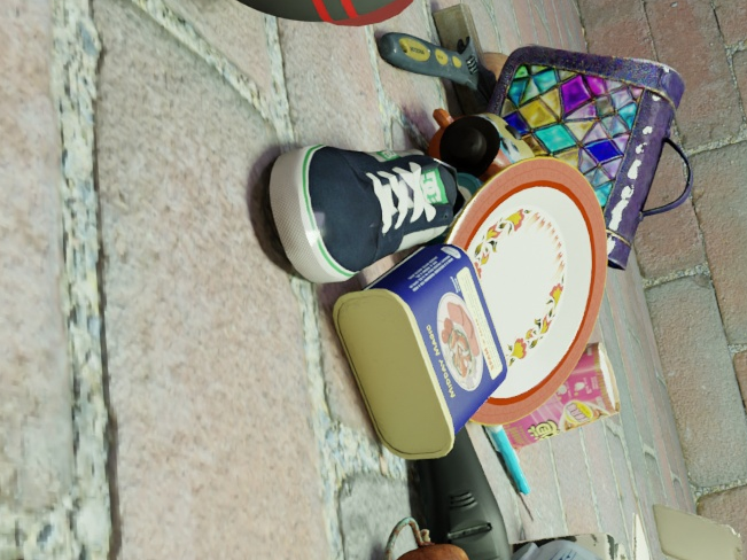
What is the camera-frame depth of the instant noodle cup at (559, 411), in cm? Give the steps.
Opposite edges: (504, 428), (617, 386)
Actual size across the view ≈ 11.4 cm
Size in pixels = √((617 - 504)² + (428 - 386)²) = 121 px
Focal length ≈ 1050 px
Distance from the camera = focal length · actual size / size in pixels = 1050 · 11.4 / 121 = 98.9 cm
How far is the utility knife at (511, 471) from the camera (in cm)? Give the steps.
Opposite edges: (484, 426), (532, 519)
Actual size across the view ≈ 9.6 cm
Size in pixels = √((532 - 484)² + (519 - 426)²) = 105 px
Distance from the camera = focal length · actual size / size in pixels = 1050 · 9.6 / 105 = 96.0 cm
